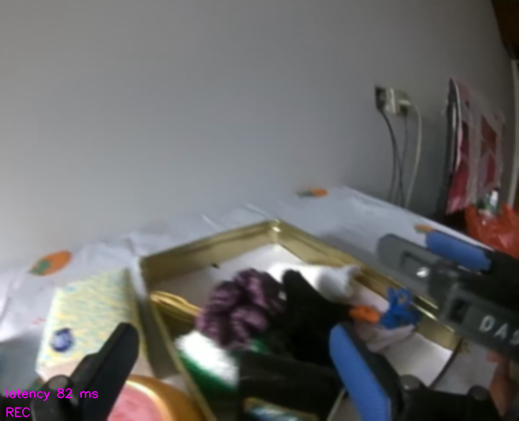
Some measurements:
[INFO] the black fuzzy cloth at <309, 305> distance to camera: 203mm
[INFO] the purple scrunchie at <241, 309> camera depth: 168mm
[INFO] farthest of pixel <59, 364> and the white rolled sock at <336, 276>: the white rolled sock at <336, 276>
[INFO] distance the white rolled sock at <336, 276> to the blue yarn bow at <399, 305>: 68mm
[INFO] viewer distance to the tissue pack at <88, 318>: 195mm
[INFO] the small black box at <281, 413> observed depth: 115mm
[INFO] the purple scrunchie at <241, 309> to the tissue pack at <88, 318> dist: 145mm
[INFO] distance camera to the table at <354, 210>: 573mm
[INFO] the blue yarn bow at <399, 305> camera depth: 207mm
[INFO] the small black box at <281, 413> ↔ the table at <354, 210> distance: 508mm
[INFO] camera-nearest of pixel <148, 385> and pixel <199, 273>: pixel <148, 385>
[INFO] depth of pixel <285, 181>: 679mm
